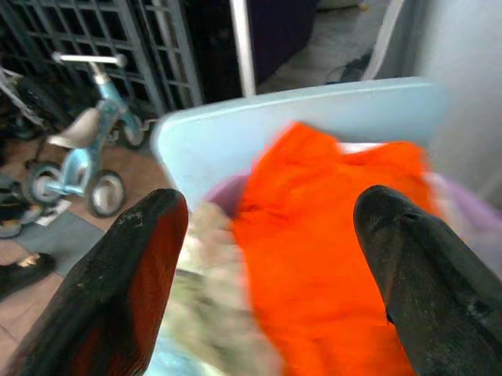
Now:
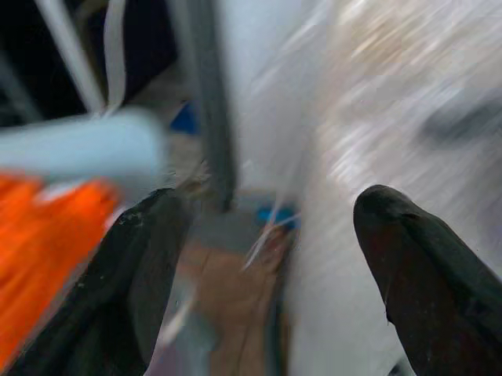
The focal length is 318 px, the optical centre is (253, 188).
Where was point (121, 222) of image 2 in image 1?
on the gripper
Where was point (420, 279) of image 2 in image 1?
on the gripper
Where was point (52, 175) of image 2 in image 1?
[352, 133]
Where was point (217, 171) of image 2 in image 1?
hidden
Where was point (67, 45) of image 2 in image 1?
[240, 26]
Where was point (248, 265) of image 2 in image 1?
hidden
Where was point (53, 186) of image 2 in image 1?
[359, 144]
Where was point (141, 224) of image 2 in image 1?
on the gripper
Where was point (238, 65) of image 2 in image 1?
[432, 52]
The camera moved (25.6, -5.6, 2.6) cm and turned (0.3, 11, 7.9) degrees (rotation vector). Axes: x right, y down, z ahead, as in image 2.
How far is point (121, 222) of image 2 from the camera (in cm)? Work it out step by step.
Match in image 1: it moves with the camera, so can't triangulate
Depth ≈ 7.3 cm
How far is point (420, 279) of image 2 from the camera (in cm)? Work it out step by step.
Match in image 1: it moves with the camera, so can't triangulate
Depth ≈ 6.8 cm
